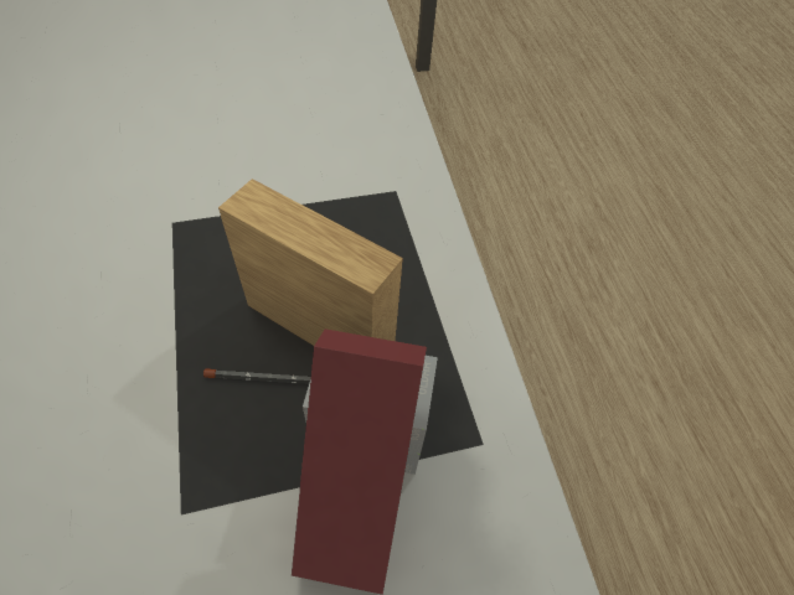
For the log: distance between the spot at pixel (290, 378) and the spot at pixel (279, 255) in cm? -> Approx. 17 cm.
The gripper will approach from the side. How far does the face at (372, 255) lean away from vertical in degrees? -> Approx. 90°.
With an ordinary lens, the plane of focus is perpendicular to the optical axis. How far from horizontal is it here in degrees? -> Approx. 35°.
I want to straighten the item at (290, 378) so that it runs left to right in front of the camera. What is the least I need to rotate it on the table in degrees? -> Approx. 3°.
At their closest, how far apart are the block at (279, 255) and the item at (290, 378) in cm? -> Approx. 3 cm.
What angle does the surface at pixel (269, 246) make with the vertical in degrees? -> Approx. 0°.
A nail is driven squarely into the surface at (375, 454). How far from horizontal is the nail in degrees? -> Approx. 35°.
